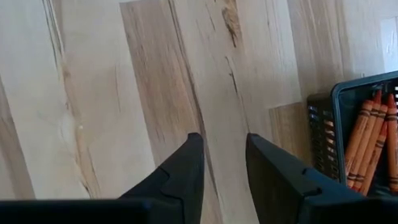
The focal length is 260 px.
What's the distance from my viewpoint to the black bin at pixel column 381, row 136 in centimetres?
23.4 cm
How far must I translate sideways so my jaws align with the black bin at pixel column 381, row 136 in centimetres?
14.9 cm right
